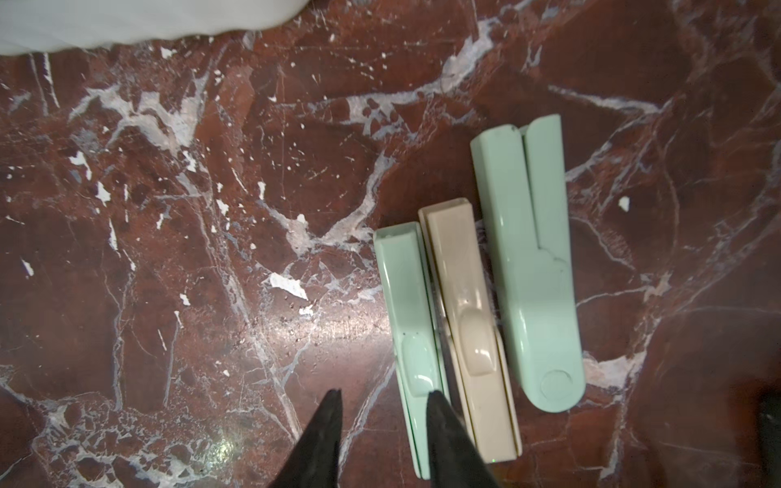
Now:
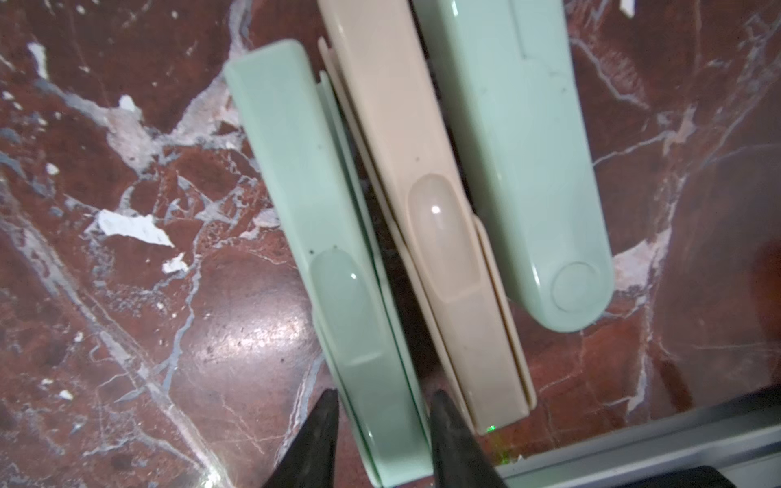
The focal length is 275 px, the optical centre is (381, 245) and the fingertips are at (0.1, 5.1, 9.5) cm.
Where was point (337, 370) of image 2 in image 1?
[403, 404]
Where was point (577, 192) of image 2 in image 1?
[563, 330]
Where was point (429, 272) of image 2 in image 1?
[463, 359]
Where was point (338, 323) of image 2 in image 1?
[409, 379]
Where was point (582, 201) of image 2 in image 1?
[565, 335]
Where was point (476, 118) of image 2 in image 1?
[506, 274]
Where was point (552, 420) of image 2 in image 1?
[538, 469]
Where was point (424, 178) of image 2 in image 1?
[469, 309]
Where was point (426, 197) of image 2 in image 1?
[469, 318]
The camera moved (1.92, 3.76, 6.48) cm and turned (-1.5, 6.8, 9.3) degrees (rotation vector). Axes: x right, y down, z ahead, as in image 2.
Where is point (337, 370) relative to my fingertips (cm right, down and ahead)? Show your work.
In image 1: (403, 404)
Lens distortion: small
Without the rotation = (403, 404) rotated by (1.5, -6.8, -9.3) degrees = (395, 390)
Parallax in x = 395 - 337 = 58 px
Pixels from centre = 395 - 381 = 14 px
Depth = (focal length * move right - pixels from centre * move ahead) / parallax = (275 * 1.92 - 14 * 6.48) / 58 = (528 - 90.72) / 58 = 437.28 / 58 = 7.5 cm
Right of the camera: about -1.2 cm
Down from the camera: about 3.2 cm
From the fingertips = (right, down, depth) - fingertips = (-1.2, 3.2, 7.5) - (0.1, 5.1, 9.5) = (-1.3, -1.9, -2.0) cm
Would closing now pinch that exact spot? no
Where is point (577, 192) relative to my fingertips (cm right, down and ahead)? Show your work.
In image 1: (563, 330)
Lens distortion: small, but non-square pixels can throw off triangulation
Depth by eye: about 8.9 cm
Right of the camera = (x - centre x) * depth / focal length = (577 - 381) * 8.9 / 275 = 6.3 cm
Down from the camera = (y - centre y) * depth / focal length = (192 - 245) * 8.9 / 275 = -1.7 cm
From the fingertips = (right, down, depth) - fingertips = (6.3, -1.7, 8.9) - (0.1, 5.1, 9.5) = (6.2, -6.8, -0.6) cm
Would closing now pinch that exact spot? no
